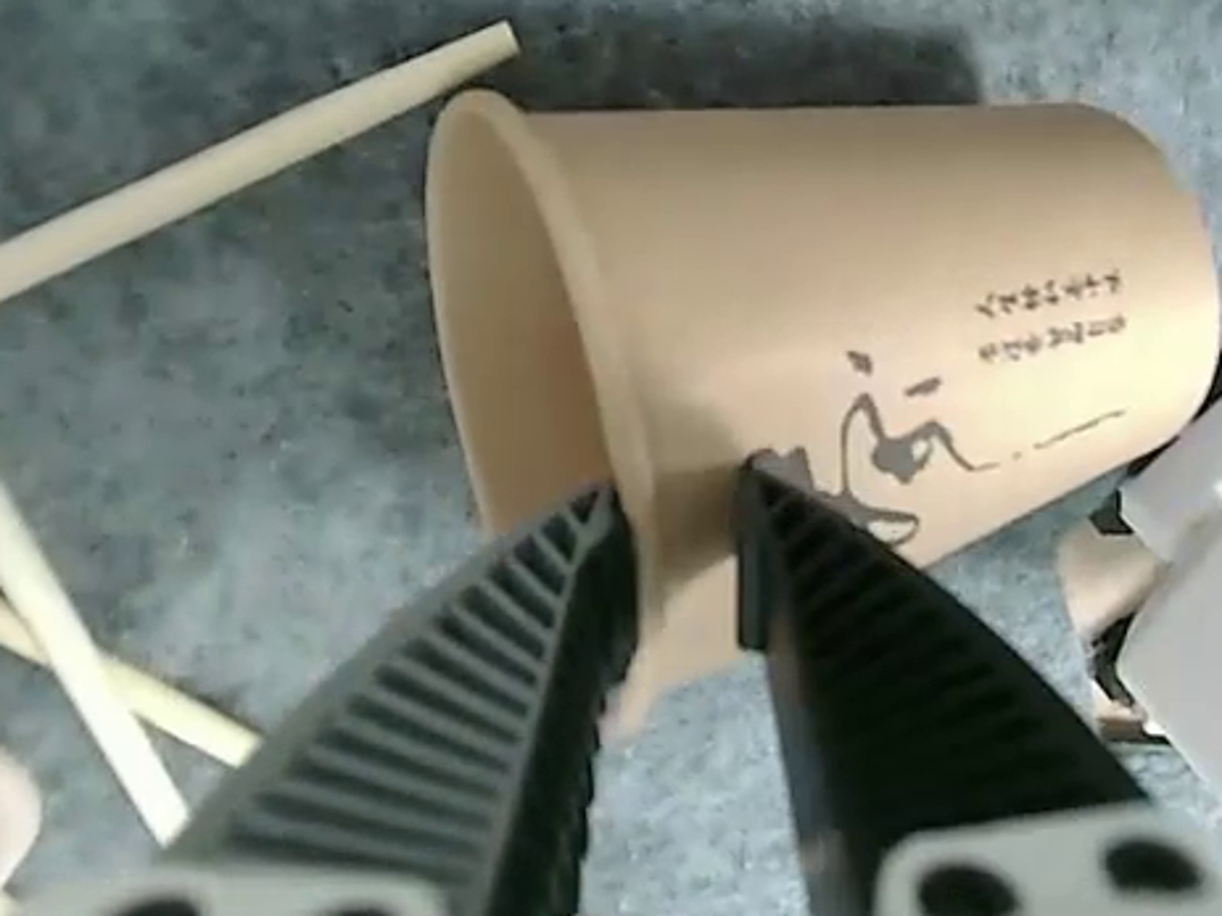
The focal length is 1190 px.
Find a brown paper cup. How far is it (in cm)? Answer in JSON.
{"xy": [943, 310], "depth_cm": 16.1}
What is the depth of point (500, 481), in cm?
19.3
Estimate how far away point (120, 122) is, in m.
0.170
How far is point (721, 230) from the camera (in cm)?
14.7
